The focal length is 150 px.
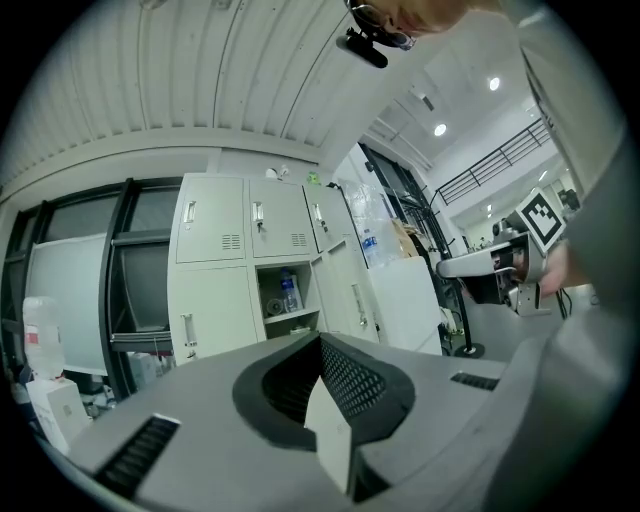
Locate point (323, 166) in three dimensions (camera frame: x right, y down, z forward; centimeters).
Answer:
(3.3, -106.1, 160.4)

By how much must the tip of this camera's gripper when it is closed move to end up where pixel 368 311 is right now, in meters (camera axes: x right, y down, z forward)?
(0.133, 0.107, 0.312)

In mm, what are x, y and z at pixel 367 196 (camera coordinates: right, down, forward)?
(355, -463, 1073)

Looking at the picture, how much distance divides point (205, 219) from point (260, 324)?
459mm

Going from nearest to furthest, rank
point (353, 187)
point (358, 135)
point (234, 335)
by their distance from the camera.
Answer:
point (234, 335), point (353, 187), point (358, 135)

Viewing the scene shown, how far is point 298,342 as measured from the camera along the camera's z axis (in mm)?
88

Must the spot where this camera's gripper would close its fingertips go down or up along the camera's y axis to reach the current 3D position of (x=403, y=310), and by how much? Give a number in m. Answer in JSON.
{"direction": "down", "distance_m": 0.217}

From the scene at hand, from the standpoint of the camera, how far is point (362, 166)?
2163 mm

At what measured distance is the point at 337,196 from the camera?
91.7 centimetres

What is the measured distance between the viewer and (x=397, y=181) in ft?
12.237

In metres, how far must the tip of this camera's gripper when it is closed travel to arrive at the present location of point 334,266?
0.444

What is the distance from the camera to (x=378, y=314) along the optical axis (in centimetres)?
73.3

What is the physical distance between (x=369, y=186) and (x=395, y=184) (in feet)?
10.462

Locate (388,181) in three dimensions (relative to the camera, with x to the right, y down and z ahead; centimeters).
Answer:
(163.8, -183.9, 325.2)

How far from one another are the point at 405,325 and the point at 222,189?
3.572 ft

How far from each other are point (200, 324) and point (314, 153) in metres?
1.847

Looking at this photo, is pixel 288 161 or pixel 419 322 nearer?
pixel 419 322

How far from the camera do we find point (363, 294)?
1.431 feet

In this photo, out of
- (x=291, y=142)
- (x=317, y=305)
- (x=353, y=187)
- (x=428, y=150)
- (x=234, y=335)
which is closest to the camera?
(x=234, y=335)

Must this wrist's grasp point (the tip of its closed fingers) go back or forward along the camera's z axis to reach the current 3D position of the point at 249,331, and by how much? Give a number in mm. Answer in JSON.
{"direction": "forward", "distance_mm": 351}

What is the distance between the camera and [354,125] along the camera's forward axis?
1156mm

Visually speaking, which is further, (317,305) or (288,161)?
(288,161)

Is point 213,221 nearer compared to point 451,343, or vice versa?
point 213,221

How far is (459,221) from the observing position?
161.85 inches

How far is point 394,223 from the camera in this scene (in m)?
1.385

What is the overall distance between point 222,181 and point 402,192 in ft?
12.250

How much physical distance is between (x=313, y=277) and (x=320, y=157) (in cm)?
154.0
